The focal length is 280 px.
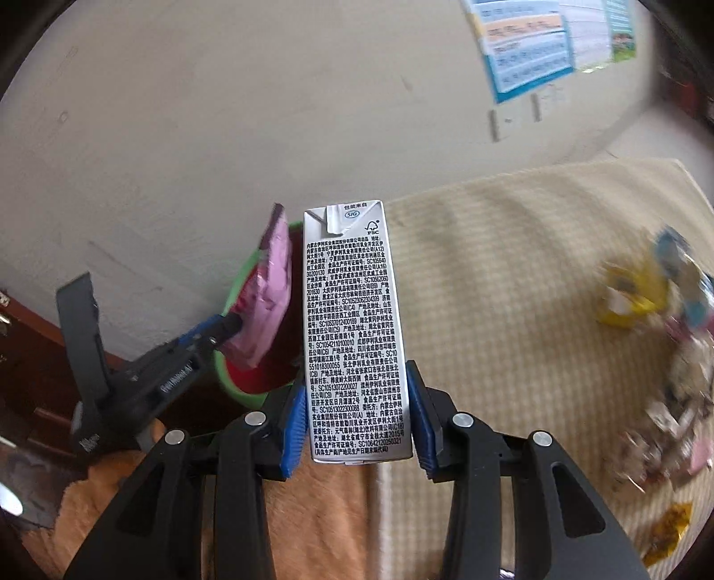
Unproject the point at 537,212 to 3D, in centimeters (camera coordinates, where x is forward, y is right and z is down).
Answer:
(23.7, 19.3, -9.5)

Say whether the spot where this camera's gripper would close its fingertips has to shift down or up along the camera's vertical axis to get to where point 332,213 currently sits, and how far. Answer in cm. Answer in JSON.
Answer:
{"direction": "up", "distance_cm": 7.5}

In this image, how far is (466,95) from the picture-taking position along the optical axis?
388 millimetres

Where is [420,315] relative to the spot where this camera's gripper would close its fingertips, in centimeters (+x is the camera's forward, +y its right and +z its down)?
(12.4, 5.8, -2.2)

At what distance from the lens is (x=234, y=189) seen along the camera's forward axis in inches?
14.82

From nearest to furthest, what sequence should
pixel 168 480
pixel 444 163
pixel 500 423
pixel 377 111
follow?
pixel 168 480 → pixel 500 423 → pixel 377 111 → pixel 444 163

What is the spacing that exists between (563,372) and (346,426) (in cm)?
19.0

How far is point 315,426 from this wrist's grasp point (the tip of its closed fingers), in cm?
4.1

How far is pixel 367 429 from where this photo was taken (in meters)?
0.092

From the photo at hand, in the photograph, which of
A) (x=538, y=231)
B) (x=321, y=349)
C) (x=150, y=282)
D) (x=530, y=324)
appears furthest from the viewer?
(x=150, y=282)

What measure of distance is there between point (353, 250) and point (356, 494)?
8.52 inches

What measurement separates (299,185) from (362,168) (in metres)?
0.116

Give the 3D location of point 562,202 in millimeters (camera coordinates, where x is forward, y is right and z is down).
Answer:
(226, 227, -109)

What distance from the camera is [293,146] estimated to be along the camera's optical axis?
36.6cm

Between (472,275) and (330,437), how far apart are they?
209 mm

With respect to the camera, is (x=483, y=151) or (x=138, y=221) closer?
(x=138, y=221)

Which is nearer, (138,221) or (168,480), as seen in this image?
(168,480)

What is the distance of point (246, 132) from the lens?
31.8cm

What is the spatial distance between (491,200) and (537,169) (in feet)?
0.289

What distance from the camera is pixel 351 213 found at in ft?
0.381

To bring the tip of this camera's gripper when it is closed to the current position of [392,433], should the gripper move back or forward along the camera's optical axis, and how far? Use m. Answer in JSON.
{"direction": "back", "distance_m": 0.038}

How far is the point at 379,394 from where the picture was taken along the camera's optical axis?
0.095 m

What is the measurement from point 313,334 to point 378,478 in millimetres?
173

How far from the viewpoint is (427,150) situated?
462mm

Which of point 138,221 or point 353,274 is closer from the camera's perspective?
point 353,274

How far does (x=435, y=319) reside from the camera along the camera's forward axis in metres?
0.244

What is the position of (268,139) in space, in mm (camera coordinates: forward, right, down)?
(342, -133, -241)
